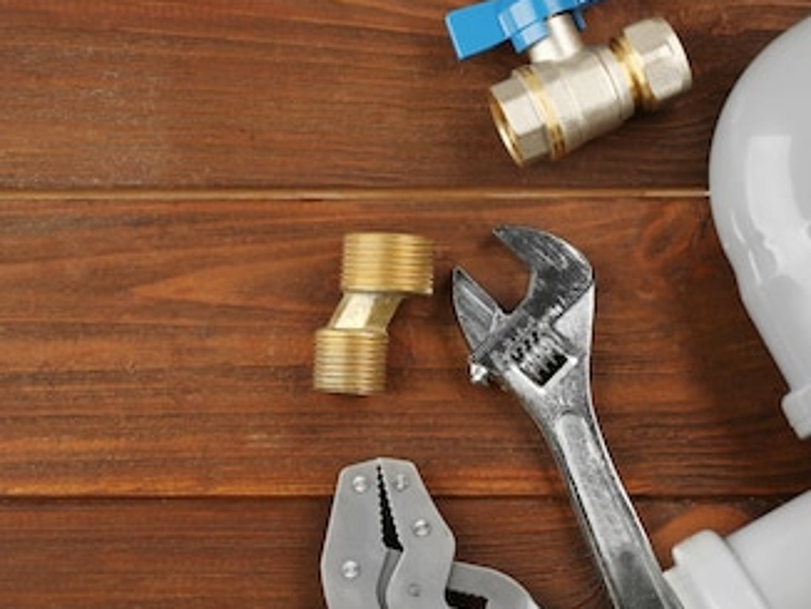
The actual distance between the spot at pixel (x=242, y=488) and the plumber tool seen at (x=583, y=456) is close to 10 cm.
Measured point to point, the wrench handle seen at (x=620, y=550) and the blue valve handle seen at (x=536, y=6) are 16 cm apart.
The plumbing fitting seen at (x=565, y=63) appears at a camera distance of 77 cm.
